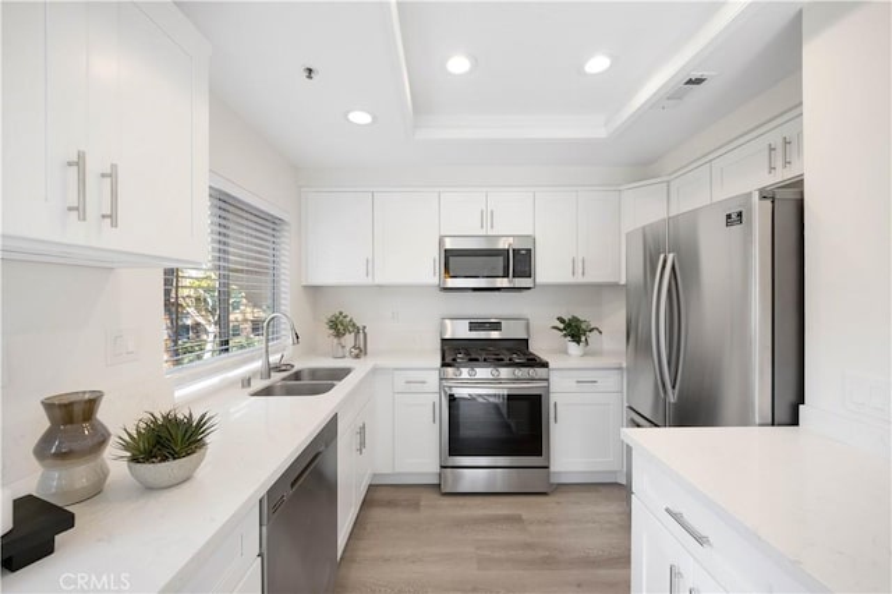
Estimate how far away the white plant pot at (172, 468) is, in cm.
91.8
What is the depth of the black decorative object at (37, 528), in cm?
69.7
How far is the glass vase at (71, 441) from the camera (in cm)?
86.5
